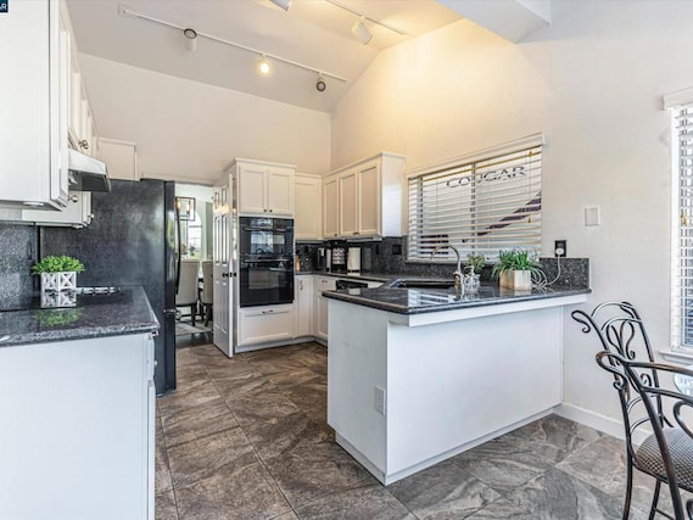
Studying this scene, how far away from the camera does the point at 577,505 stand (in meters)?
1.68

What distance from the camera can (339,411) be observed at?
2166 millimetres

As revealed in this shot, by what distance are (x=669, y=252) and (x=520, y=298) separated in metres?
0.91

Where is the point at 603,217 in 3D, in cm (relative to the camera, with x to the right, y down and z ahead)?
(169, -28, 238)

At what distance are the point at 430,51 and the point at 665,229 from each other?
272 centimetres

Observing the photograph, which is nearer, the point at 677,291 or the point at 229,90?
the point at 677,291

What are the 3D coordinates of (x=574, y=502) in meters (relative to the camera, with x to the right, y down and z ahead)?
(1.07, 1.14, 1.71)

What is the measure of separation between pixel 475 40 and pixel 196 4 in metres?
2.63

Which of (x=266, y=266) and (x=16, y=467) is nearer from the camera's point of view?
(x=16, y=467)

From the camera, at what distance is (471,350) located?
209cm

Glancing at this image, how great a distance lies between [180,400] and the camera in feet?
9.58

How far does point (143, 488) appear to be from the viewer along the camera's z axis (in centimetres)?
134

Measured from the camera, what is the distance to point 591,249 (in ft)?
8.07

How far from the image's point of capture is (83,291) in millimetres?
2518

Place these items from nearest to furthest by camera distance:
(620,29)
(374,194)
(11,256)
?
(11,256) → (620,29) → (374,194)

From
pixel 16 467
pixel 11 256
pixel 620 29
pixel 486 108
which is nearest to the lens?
pixel 16 467

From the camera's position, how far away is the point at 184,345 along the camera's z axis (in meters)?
4.66

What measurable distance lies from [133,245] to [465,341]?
8.52 ft

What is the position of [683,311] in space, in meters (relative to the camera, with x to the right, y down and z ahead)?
(1.95, 0.29, 2.09)

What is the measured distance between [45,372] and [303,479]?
50.7 inches

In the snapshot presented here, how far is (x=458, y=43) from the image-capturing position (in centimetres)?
338

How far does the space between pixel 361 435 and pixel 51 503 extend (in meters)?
1.32

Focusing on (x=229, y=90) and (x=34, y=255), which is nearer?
(x=34, y=255)
